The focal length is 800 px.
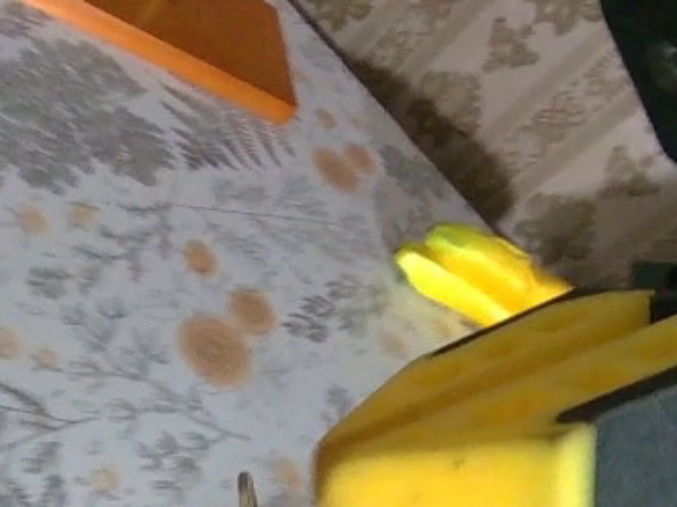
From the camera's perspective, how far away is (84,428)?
0.998ft

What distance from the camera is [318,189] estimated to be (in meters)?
0.53

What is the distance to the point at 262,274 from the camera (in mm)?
438

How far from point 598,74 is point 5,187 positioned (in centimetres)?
48.1

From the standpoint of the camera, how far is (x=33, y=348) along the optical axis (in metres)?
0.31

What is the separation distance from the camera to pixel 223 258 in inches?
16.67

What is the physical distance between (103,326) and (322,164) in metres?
0.25

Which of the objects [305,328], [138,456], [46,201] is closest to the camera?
[138,456]

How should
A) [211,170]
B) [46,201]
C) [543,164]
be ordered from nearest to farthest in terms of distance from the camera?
[46,201]
[211,170]
[543,164]

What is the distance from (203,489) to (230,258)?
5.49 inches

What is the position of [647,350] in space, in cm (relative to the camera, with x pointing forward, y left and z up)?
(11.8, -4.3, -1.4)

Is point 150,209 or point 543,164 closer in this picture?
point 150,209

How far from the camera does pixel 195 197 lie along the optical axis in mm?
439

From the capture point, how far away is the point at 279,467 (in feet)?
1.19

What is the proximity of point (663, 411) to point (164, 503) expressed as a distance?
0.25 m

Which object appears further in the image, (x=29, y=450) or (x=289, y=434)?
(x=289, y=434)

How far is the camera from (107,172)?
40.3cm

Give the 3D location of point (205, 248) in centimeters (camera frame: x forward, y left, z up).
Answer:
(42.0, 7.1, 0.3)

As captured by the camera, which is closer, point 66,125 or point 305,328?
point 66,125

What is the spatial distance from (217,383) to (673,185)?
1.453ft

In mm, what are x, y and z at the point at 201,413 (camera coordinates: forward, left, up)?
(349, 61, -71)

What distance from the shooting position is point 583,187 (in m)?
0.69

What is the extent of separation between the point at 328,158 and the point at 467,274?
0.425 ft
